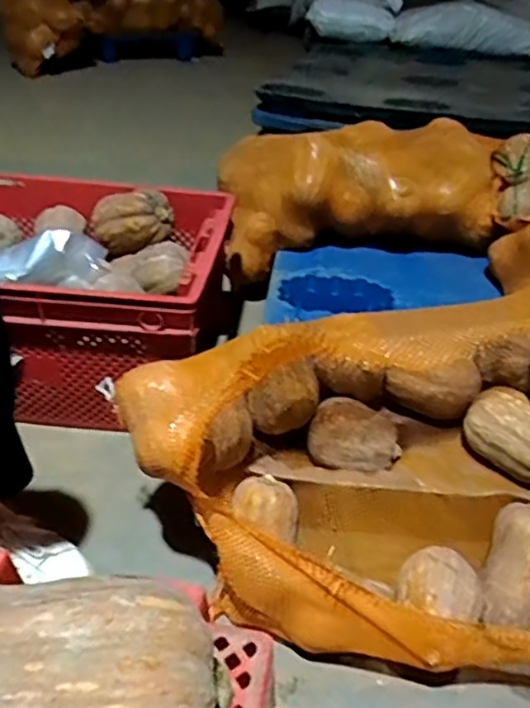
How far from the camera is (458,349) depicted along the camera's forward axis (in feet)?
2.479

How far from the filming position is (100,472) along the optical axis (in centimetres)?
104.5

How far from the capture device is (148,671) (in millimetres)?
195

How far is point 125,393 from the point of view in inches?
29.55

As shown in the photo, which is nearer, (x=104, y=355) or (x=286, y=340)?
(x=286, y=340)

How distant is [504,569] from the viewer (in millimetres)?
786

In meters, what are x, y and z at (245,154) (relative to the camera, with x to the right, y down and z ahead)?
(-0.045, -0.475, 1.444)

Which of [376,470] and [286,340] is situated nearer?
[286,340]

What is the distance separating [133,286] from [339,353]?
470 millimetres

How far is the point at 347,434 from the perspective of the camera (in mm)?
860

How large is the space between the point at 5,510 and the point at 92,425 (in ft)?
0.945

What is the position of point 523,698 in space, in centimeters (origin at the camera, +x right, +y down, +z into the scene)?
(33.1, 43.9, 77.0)

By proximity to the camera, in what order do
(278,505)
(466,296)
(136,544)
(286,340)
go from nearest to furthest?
(286,340) < (278,505) < (136,544) < (466,296)

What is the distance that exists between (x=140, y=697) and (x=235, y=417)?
0.633 meters

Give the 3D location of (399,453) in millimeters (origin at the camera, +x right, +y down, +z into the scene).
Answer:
(199, 147, 891)

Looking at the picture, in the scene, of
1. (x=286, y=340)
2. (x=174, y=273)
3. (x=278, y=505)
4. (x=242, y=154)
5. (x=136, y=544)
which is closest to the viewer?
(x=286, y=340)

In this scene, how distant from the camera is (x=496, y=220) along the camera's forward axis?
1.294 meters

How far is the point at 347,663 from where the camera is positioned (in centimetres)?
78.8

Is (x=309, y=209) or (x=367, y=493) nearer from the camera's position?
(x=367, y=493)

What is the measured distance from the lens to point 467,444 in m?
0.898

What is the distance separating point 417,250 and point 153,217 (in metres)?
0.608

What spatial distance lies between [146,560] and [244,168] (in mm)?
913

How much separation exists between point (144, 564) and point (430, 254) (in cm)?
90.8
